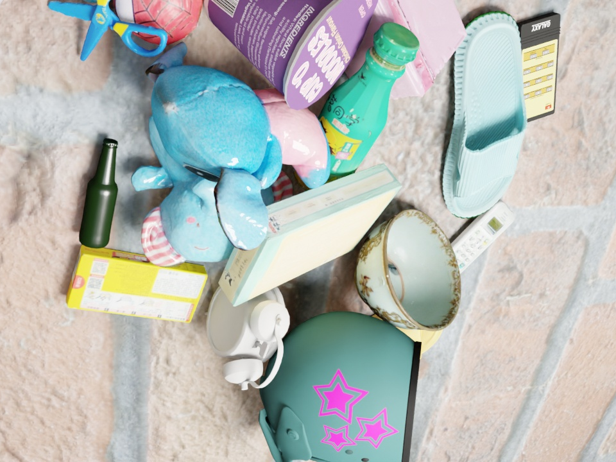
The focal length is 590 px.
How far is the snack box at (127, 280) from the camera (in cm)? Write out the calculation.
Opposite edges: (72, 276), (201, 295)
Actual size parallel to the image plane: about 15.9 cm
Size in the image = sqrt((201 - 72)^2 + (295 - 276)^2) = 130 px
Depth = focal length * actual size / size in the image = 590 * 15.9 / 130 = 72.2 cm
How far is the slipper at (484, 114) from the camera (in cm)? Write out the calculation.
Opposite edges: (496, 11), (476, 216)
Actual size parallel to the image plane: about 26.0 cm
Size in the image = sqrt((496 - 476)^2 + (216 - 11)^2) = 206 px
Depth = focal length * actual size / size in the image = 590 * 26.0 / 206 = 74.5 cm
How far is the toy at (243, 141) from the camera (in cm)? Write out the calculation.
Opposite edges: (183, 43), (183, 262)
Actual size parallel to the image plane: about 21.2 cm
Size in the image = 262 - 43 = 219 px
Depth = focal length * actual size / size in the image = 590 * 21.2 / 219 = 57.1 cm
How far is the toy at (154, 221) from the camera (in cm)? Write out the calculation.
Opposite edges: (141, 231), (287, 195)
Actual size parallel to the image plane: about 16.4 cm
Size in the image = sqrt((287 - 141)^2 + (231 - 195)^2) = 150 px
Depth = focal length * actual size / size in the image = 590 * 16.4 / 150 = 64.5 cm
